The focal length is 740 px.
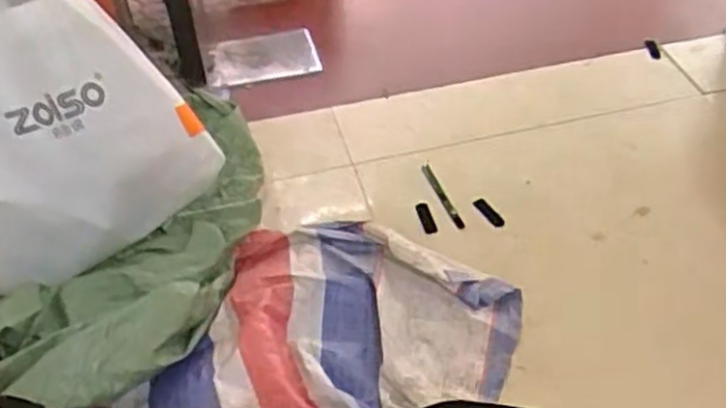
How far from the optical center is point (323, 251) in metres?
0.921

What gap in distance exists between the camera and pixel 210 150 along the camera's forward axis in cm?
91.7

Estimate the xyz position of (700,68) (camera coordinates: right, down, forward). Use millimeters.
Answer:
(564, -226, 1181)

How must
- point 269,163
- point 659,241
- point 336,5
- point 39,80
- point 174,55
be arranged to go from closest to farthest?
1. point 39,80
2. point 659,241
3. point 269,163
4. point 174,55
5. point 336,5

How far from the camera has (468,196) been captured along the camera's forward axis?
3.322ft

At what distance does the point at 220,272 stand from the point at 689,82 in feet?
2.678

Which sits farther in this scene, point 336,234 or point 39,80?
point 336,234

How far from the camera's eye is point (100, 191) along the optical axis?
851mm

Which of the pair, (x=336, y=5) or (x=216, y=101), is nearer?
(x=216, y=101)

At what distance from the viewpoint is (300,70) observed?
118.1 cm

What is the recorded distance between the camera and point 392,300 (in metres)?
0.879

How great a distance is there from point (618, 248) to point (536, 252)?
108 mm

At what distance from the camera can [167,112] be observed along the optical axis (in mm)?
878

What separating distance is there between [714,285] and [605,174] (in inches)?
8.84

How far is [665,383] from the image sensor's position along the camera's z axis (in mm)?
804

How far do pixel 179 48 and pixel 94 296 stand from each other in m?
0.463

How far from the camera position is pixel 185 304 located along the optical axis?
2.657 ft

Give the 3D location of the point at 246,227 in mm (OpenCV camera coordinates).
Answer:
(-142, 28, 933)

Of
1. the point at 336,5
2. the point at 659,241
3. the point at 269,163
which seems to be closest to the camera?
the point at 659,241

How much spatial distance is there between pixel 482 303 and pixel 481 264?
0.226ft

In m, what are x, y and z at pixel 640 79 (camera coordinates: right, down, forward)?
(0.460, -0.207, 1.182)

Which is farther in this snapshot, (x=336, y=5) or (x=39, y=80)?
(x=336, y=5)

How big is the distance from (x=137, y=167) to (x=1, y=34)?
189 mm
